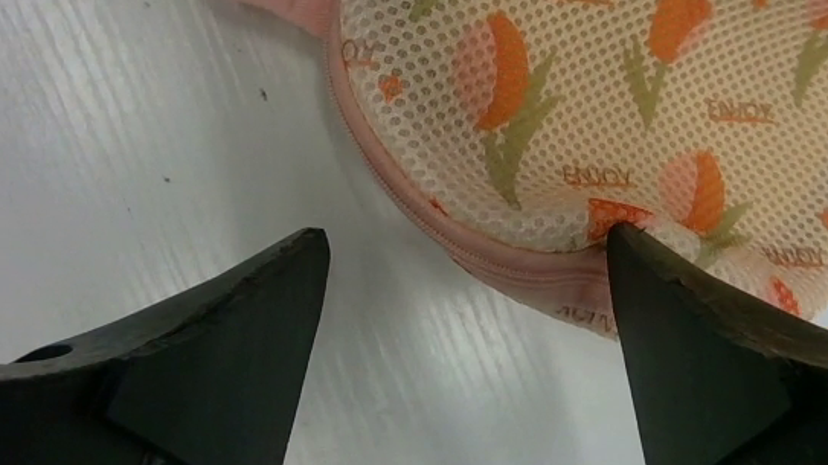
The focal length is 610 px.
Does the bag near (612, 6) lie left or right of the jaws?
Right.

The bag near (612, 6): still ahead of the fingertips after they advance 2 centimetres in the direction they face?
Yes.

